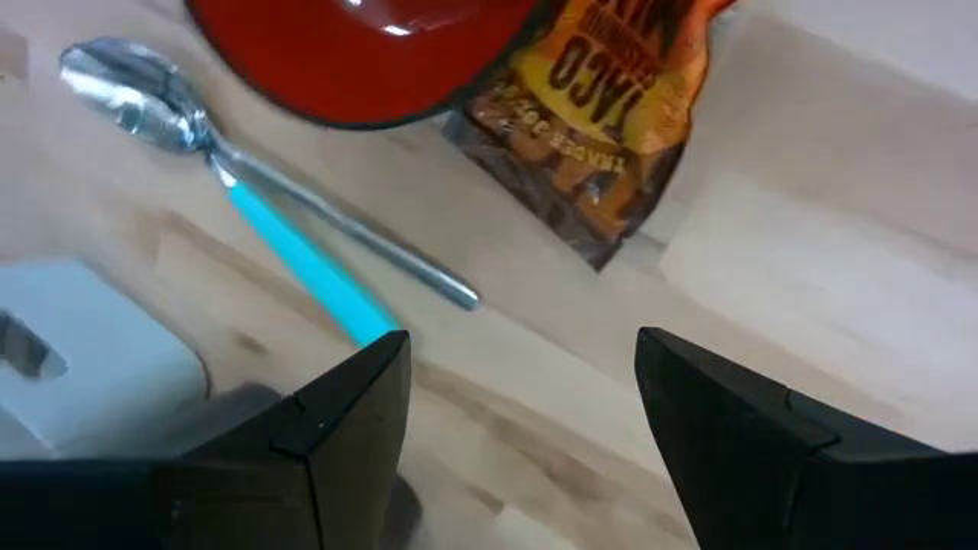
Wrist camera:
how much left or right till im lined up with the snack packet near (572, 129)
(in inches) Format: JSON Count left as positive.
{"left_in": -0.8}

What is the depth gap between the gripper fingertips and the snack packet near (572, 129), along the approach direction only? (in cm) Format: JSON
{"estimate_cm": 7.9}

